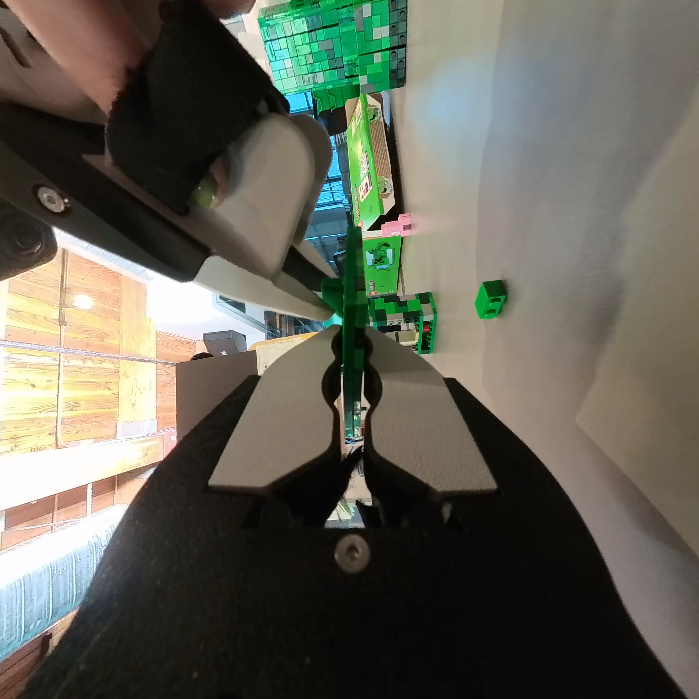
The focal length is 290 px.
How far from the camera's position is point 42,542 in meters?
1.588

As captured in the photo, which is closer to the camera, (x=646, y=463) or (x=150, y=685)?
(x=150, y=685)

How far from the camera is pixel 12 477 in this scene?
161.4cm

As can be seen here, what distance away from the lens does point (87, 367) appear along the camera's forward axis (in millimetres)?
2686

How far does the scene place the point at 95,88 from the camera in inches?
3.19

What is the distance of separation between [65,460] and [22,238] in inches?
100.85

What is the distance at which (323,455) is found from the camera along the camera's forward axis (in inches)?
2.76

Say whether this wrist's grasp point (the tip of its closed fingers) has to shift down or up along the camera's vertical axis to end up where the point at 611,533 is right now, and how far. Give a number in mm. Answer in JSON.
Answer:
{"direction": "down", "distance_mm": 60}

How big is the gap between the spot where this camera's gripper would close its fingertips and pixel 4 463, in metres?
2.454

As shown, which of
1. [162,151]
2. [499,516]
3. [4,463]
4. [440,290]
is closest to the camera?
[499,516]

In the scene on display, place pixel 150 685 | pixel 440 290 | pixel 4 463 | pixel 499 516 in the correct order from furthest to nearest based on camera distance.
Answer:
pixel 4 463 > pixel 440 290 > pixel 499 516 > pixel 150 685

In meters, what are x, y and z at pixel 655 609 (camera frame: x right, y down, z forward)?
(0.073, 0.062, 0.070)

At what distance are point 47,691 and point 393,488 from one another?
0.198ft

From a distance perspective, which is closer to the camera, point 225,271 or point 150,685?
point 150,685

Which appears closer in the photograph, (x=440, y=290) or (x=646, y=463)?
(x=646, y=463)

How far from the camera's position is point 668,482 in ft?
0.206

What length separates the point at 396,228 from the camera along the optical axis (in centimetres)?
39.6

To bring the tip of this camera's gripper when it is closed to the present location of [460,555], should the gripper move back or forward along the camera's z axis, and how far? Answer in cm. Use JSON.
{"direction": "back", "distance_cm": 9.4}

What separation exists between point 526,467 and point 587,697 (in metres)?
0.037

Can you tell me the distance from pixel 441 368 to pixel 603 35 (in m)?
0.242

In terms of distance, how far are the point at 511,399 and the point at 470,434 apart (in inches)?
2.96

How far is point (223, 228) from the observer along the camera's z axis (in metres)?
0.098

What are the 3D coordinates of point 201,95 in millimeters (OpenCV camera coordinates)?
(-39, -66, 76)

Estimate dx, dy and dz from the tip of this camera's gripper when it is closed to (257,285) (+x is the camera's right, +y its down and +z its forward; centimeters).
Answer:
(-3.4, -1.4, -3.7)

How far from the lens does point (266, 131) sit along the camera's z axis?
85 mm

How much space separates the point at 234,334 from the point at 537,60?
433.3 centimetres

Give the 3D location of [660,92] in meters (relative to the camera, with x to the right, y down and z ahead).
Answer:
(0.060, -0.050, 0.056)
